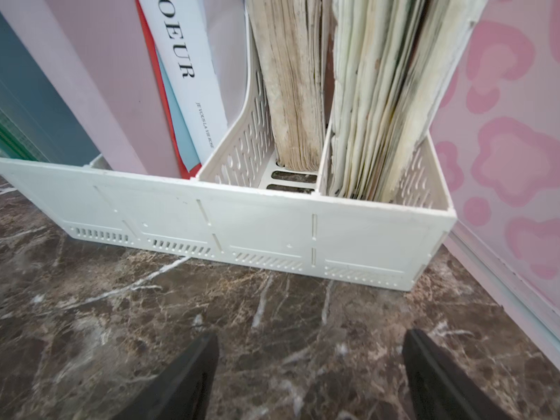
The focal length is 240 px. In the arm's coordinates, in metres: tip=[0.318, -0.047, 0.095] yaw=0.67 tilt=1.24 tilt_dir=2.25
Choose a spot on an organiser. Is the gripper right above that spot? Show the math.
Organiser: pixel (265, 221)
Going straight down, the gripper lands at: (311, 390)
Offset right in the picture ≈ -0.031 m
Offset up in the picture ≈ 0.079 m
Picture right, in the arm's axes = (cos(yaw), sin(yaw)) = (cos(0.67), sin(0.67)) = (0.784, 0.621)
Picture up, in the arm's axes = (-sin(yaw), cos(yaw)) = (-0.621, 0.784)
Move = offset right × picture right + offset up × picture up = -0.031 × (0.784, 0.621) + 0.079 × (-0.621, 0.784) = (-0.073, 0.043) m
New position = tip + move = (0.318, -0.047) + (-0.073, 0.043) = (0.245, -0.004) m
Distance to move = √((-0.073)² + 0.043²) = 0.085 m
Lined up (within 0.02 m)? 0.085 ≥ 0.02, so no
